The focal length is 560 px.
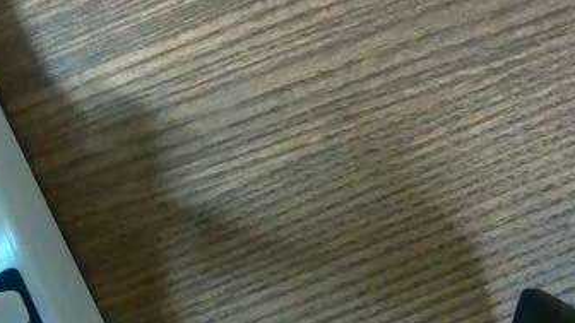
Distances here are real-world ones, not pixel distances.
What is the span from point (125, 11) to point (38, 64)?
0.03 metres

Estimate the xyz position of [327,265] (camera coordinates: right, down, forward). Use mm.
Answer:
(8, 21, 116)

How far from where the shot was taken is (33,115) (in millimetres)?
126

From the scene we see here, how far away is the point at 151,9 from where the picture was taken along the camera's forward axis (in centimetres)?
12.3

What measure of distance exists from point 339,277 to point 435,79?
0.04 meters

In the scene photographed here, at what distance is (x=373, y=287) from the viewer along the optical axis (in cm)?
11.5

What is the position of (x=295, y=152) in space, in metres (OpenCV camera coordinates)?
(0.001, -0.002, 0.118)

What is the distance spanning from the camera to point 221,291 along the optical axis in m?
0.12

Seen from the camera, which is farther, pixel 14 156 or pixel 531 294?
pixel 14 156

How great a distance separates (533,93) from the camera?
0.11 m

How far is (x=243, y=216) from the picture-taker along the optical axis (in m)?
0.12

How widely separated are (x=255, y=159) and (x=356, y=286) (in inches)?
1.29

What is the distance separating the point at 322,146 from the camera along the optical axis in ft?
0.38

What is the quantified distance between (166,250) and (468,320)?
0.06 m

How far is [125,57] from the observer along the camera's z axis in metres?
0.12

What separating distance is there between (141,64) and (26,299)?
5.5cm

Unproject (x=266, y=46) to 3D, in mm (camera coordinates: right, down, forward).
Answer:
(-5, -25, 120)

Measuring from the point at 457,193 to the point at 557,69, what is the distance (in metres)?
0.03

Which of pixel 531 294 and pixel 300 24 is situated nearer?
pixel 531 294

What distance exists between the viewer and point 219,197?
0.12 metres
